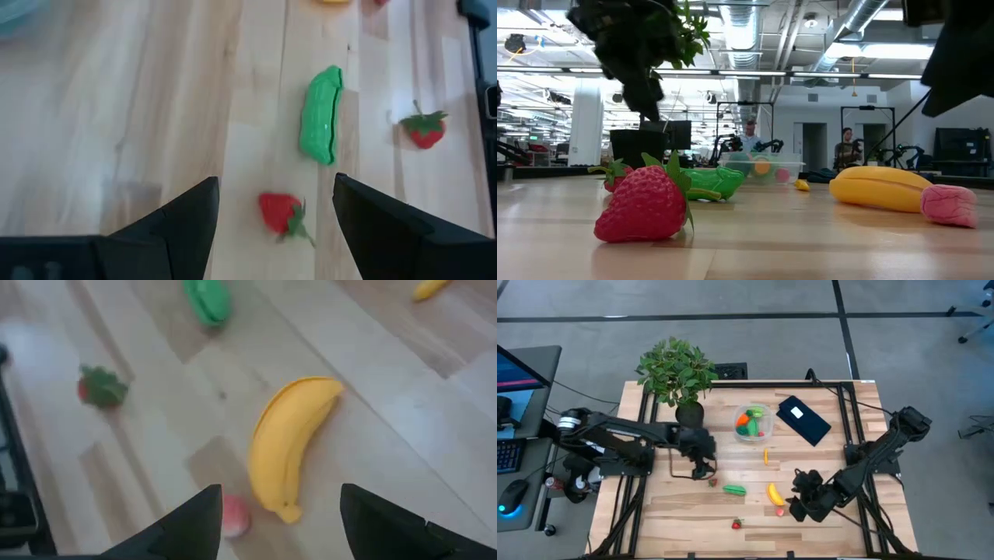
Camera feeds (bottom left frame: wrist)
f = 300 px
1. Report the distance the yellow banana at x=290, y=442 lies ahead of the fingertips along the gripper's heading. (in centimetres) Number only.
7.3
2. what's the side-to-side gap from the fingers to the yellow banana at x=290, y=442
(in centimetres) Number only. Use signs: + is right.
1.1
